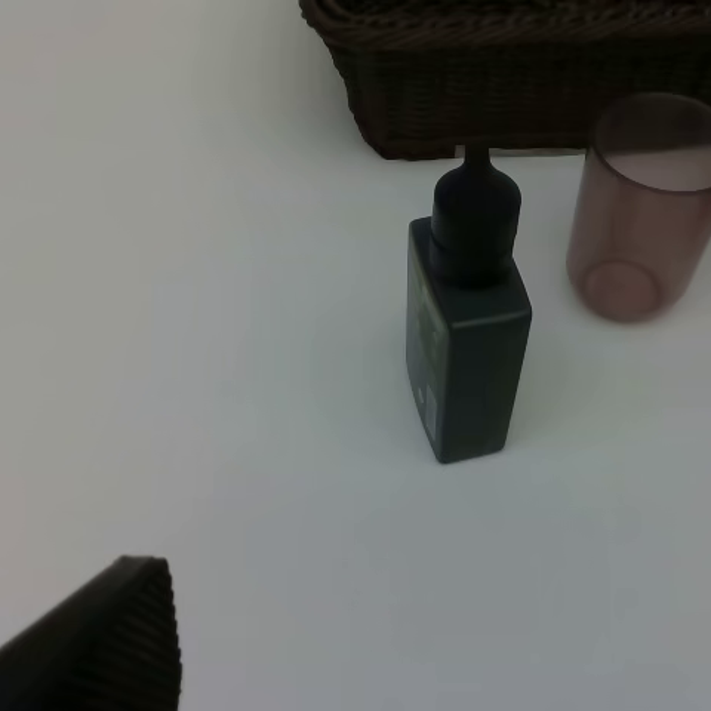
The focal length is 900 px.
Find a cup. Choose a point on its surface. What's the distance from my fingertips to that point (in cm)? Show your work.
Where the fingertips would meet: at (468, 579), depth ≈ 12.4 cm
Cup: at (651, 208), depth ≈ 39.0 cm
Ahead = object depth - fingertip depth = 39.0 - 12.4 = 26.6 cm
Right of the fingertips ≈ 8.6 cm
Down from the fingertips ≈ -9.6 cm
Distance = √(ahead² + right² + down²) = √(26.6² + 8.6² + (-9.6)²) = 29.6 cm
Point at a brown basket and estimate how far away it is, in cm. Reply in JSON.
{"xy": [554, 76], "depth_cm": 47.6}
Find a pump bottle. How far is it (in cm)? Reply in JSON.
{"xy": [468, 341], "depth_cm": 33.8}
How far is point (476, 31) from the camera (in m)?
0.433
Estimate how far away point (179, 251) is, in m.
0.481
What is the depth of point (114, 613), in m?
0.103
